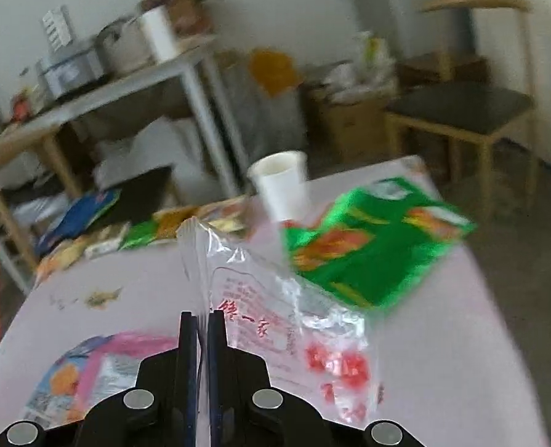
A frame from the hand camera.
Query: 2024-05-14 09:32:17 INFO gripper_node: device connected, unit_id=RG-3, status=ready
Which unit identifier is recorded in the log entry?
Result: RG-3
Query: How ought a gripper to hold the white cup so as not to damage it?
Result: It should grasp the cup gently by its sides, using only light force so that the walls are not crushed.
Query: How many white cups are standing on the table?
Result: There is one white cup on the table.
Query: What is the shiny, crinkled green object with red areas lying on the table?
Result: A plastic wrapper or packet
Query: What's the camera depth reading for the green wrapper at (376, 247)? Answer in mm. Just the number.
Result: 397
